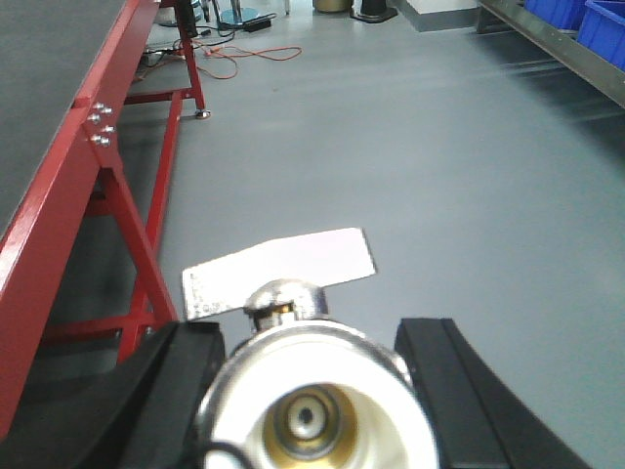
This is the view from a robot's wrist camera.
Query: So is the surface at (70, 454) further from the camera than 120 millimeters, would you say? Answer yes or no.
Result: no
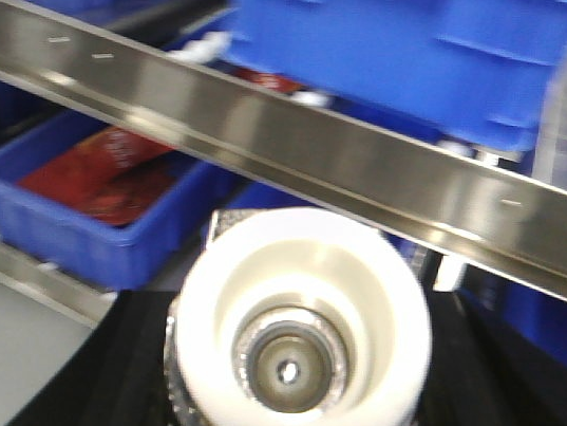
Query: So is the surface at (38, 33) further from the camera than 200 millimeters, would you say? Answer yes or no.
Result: yes
